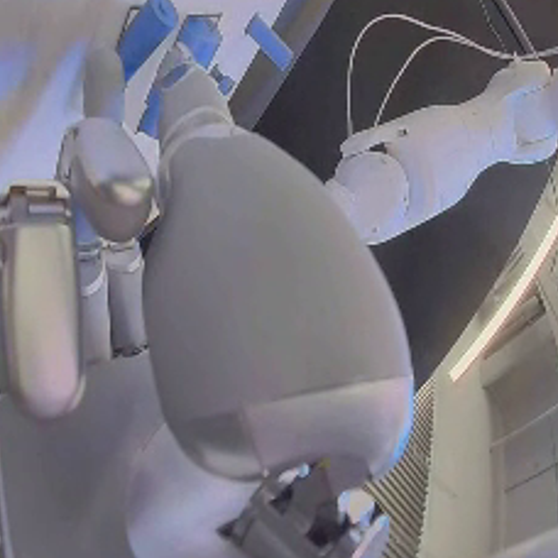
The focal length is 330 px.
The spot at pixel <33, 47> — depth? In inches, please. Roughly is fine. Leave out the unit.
3

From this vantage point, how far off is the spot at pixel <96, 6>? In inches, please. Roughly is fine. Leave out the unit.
4

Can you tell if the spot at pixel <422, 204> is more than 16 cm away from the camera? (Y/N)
Y

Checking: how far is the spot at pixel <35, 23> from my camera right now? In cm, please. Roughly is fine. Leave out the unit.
7

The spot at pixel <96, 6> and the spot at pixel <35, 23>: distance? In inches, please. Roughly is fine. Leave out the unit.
1

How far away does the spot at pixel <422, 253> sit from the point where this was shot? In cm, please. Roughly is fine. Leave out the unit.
112

